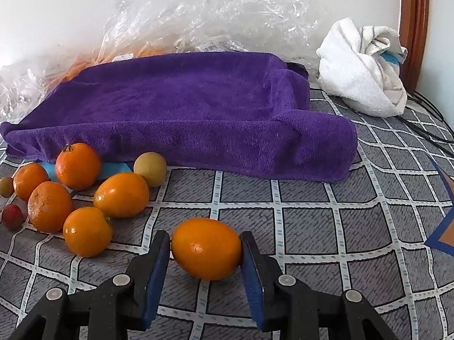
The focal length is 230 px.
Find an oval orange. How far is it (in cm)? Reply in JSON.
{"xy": [206, 248], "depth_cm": 10.0}
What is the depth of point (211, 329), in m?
0.100
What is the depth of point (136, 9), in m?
0.343
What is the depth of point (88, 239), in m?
0.125
